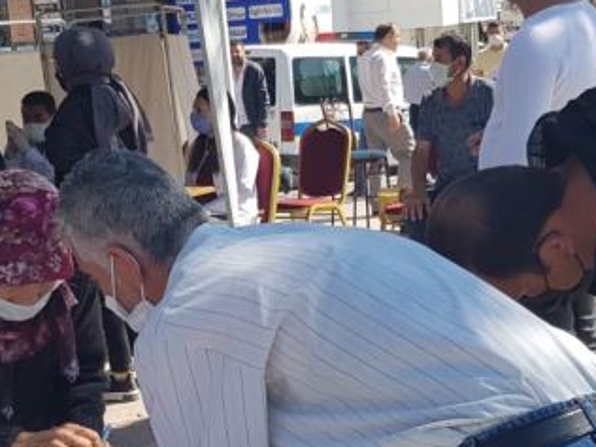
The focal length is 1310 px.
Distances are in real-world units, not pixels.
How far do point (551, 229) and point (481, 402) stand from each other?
0.36m

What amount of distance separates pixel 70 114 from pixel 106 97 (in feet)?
0.61

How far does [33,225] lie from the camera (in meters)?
2.51

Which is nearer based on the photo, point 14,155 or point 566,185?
point 566,185

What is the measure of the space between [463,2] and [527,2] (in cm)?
2147

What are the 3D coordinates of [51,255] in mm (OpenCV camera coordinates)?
(-478, 62, 2523)

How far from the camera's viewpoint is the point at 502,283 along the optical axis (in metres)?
1.92

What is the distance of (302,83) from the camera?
14.8m

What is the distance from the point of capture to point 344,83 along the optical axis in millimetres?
15013

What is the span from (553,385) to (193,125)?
9777mm

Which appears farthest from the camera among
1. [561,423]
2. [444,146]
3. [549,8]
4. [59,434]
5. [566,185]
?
[444,146]

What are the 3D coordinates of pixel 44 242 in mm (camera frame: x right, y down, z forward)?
(-489, 36, 2508)

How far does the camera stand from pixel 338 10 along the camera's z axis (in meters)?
25.2

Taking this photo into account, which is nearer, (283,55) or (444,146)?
(444,146)

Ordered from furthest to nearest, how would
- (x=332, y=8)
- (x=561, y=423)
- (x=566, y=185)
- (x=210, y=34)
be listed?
(x=332, y=8) → (x=210, y=34) → (x=566, y=185) → (x=561, y=423)

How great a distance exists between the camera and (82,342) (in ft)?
9.73

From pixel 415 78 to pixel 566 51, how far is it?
286 inches

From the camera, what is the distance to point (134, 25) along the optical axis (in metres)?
12.4

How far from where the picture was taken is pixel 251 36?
64.5 ft

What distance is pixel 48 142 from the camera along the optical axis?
20.3ft

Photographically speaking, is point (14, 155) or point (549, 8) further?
point (14, 155)

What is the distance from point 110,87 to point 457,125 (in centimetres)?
238

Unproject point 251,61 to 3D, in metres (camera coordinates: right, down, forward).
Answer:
(-0.47, -1.62, 13.13)
